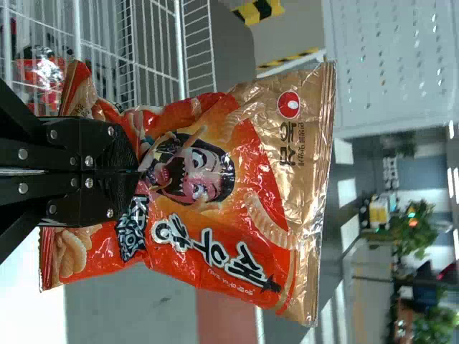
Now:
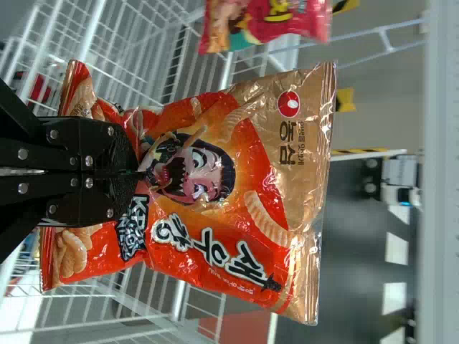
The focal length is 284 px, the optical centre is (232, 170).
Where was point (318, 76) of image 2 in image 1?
moved
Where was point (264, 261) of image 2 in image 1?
moved
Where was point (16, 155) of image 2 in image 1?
on the gripper
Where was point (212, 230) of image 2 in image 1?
moved
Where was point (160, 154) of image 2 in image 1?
moved
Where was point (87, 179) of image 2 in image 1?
on the gripper
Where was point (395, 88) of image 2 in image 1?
out of view
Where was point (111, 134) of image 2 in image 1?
on the gripper
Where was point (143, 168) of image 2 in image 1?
moved
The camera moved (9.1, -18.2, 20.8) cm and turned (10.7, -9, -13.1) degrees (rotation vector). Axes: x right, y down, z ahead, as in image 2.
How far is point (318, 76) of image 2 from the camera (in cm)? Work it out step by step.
Same point in image 1: it moved, so can't triangulate
Depth by eye ~ 15.6 cm
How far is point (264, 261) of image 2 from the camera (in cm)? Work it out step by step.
Same point in image 1: it moved, so can't triangulate
Depth by eye ~ 16.0 cm
